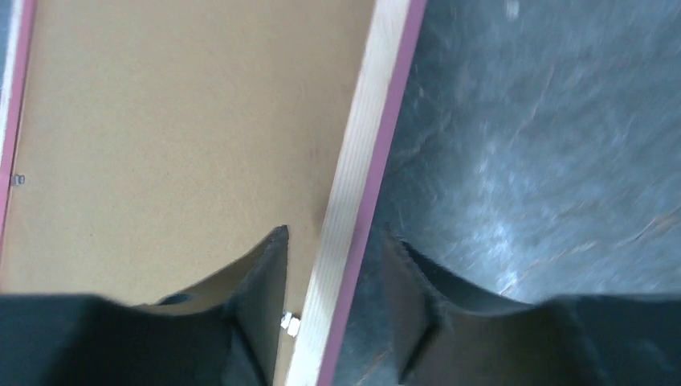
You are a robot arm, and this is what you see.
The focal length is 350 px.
The camera sees the point at (551, 23) at a depth of 206 mm.
The Euclidean distance from the point at (128, 70) to the point at (442, 366) measures 295 mm.
In camera coordinates, the point at (442, 366) has a depth of 63 mm.
